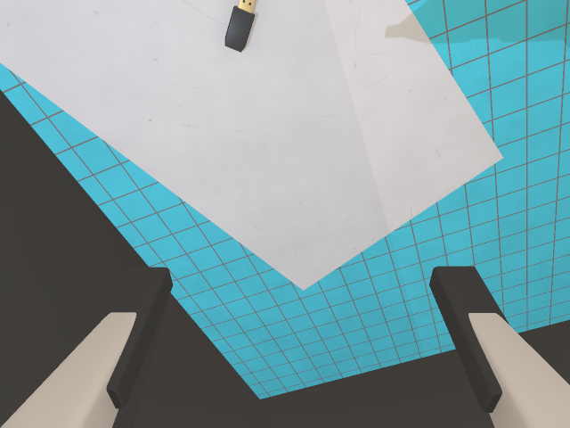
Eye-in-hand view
In camera coordinates, the surface at (x=175, y=312) has a depth of 1.612 m.
The USB stick seen at (x=240, y=25) lies at a distance from the surface at (x=223, y=160) of about 0.132 m.
Seen from the camera, the surface at (x=438, y=201) lies at a depth of 0.437 m.
Of the two, the USB stick seen at (x=240, y=25) and the surface at (x=66, y=279), the farther is the surface at (x=66, y=279).
By my estimate, the surface at (x=270, y=44) is 0.328 m from the camera.
Looking at the surface at (x=524, y=281) and the surface at (x=223, y=160), the camera sits closer to the surface at (x=223, y=160).
The surface at (x=337, y=70) lies at roughly 0.344 m from the camera.
In the real scene, the surface at (x=524, y=281) and the surface at (x=337, y=70) are separated by 0.411 m, point to point.
